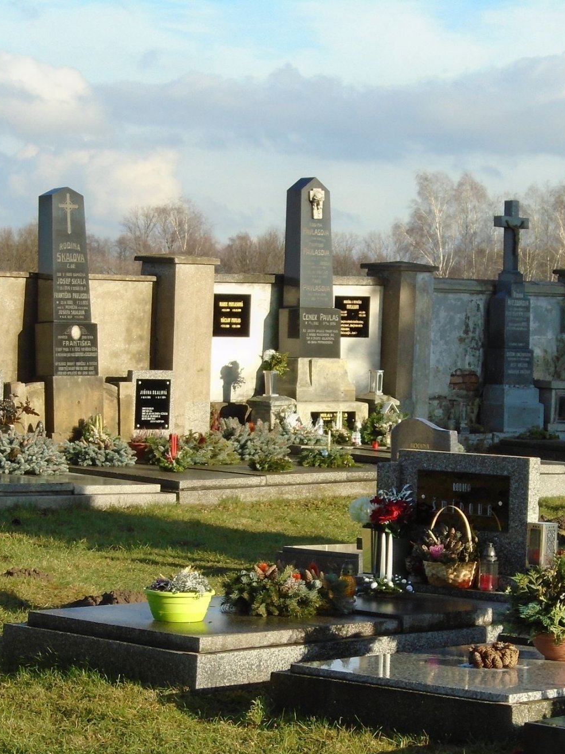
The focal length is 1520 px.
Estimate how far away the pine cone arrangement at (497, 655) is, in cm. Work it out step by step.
Endpoints: (468, 655), (519, 655)
True span ≈ 26.0 cm
Apparent span = 519 - 468 = 51 px
Distance = focal length * true span / apparent span = 1520 * 26.0 / 51 = 774.9 cm
